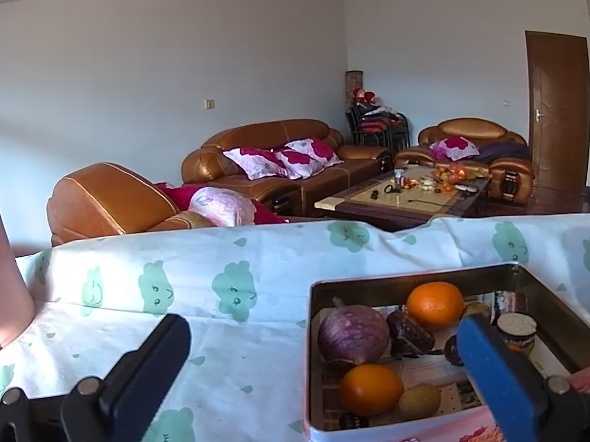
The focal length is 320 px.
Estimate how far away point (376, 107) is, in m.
4.068
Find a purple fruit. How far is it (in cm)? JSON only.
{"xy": [353, 334], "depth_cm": 20.6}
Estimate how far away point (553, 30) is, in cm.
279.5
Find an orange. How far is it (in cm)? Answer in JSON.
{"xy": [368, 389], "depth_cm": 17.4}
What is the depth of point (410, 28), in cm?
380.6
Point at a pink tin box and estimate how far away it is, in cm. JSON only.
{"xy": [567, 346], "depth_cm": 18.6}
